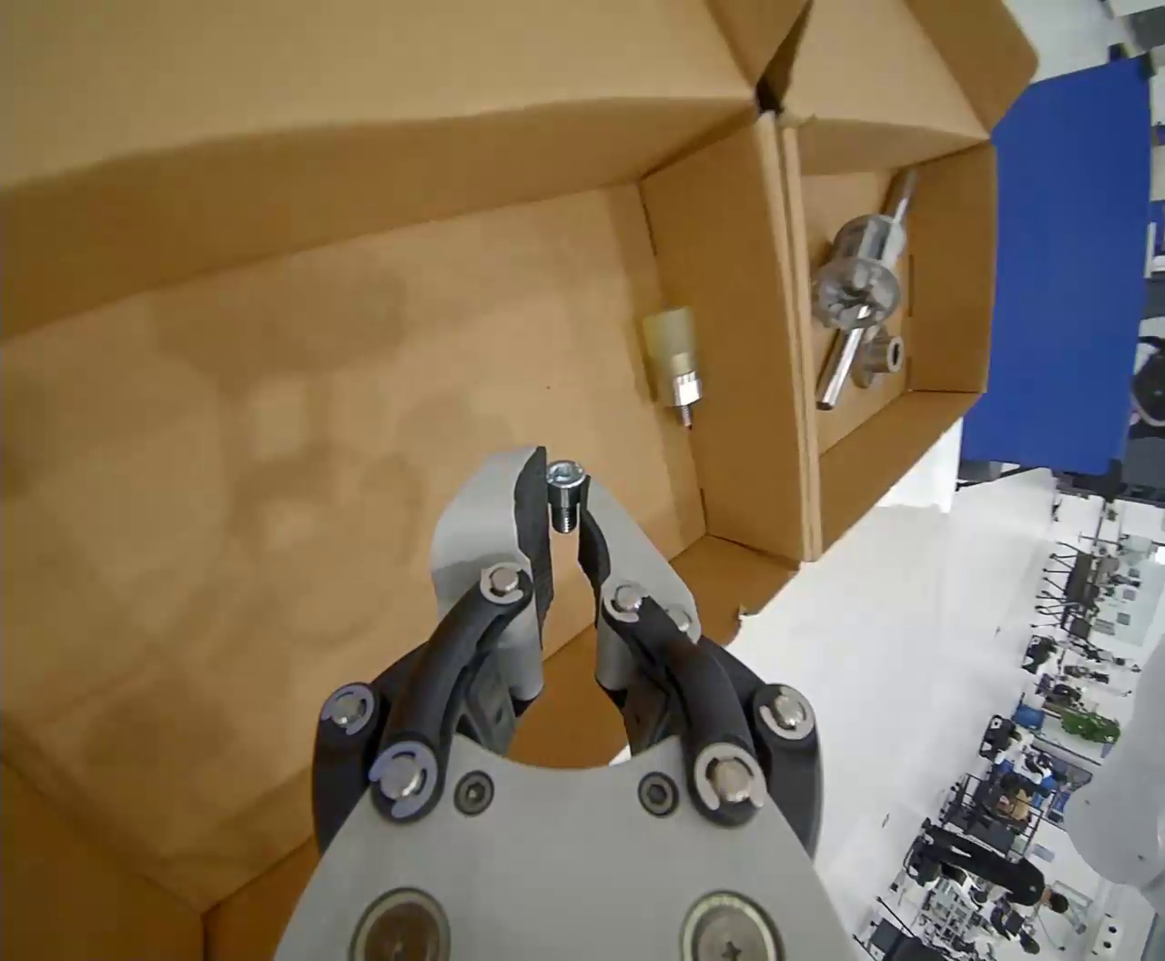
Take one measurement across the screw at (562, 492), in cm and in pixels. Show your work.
Actual span ≈ 2.1 cm
Edge pixels: (555, 528), (569, 461)
Span in pixels = √((569 - 555)² + (528 - 461)²) = 68 px
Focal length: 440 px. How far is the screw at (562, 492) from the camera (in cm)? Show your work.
Distance from the camera = focal length × actual span / span in pixels = 440 × 2.1 / 68 = 13.6 cm
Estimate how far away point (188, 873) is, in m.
0.142
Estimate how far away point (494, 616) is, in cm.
8.5
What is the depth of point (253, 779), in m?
0.152
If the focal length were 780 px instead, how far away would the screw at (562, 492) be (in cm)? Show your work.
Distance from the camera = focal length × actual span / span in pixels = 780 × 2.1 / 68 = 24.1 cm
